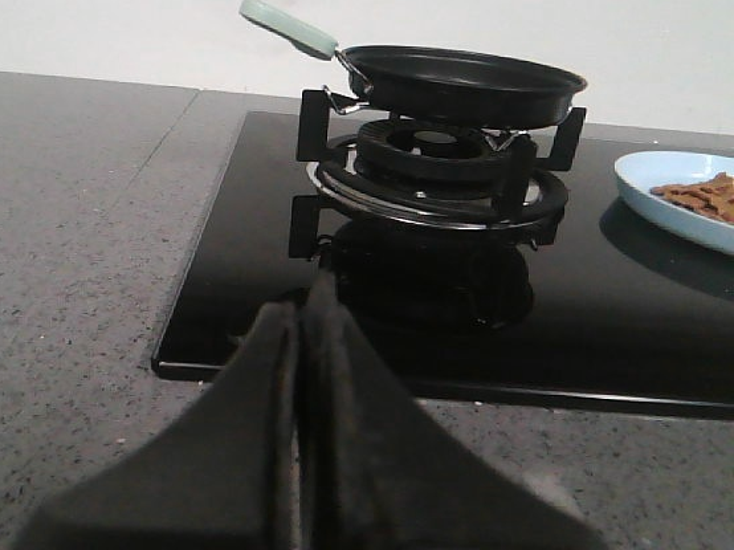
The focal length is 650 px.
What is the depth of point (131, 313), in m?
0.290
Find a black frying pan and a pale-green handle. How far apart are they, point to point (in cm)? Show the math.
Black frying pan: at (435, 85), depth ≈ 37.2 cm
Pale-green handle: at (312, 40), depth ≈ 38.7 cm
Difference in the image plane ≈ 7.6 cm
Depth difference = 38.7 − 37.2 = 1.5 cm
Distance = √(difference in the image plane² + depth difference²) = √(7.6² + 1.5²) = 7.7 cm
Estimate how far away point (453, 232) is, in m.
0.390
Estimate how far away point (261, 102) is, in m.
0.691
